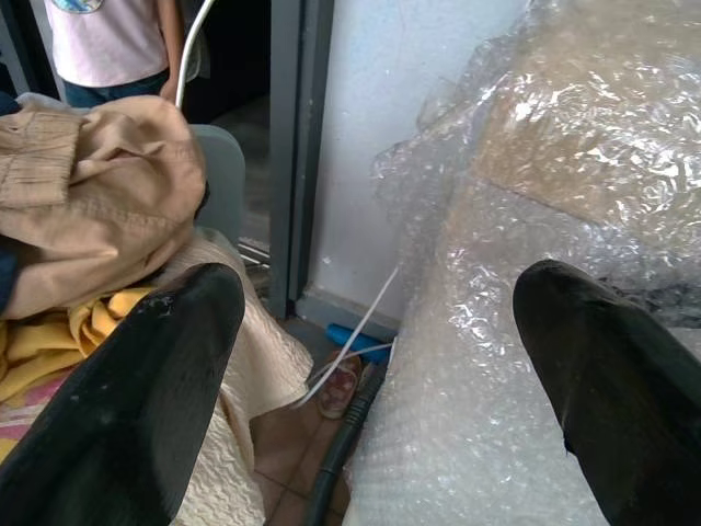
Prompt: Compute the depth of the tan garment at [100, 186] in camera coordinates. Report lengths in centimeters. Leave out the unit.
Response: 25.4

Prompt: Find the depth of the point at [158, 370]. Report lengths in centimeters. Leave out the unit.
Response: 6.2

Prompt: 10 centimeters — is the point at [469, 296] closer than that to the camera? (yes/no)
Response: No.

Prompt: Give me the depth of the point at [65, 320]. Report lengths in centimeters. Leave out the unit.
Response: 25.3

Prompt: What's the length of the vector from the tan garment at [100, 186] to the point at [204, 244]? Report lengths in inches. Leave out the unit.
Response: 3.4

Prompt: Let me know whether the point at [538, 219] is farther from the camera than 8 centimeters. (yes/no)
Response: Yes.

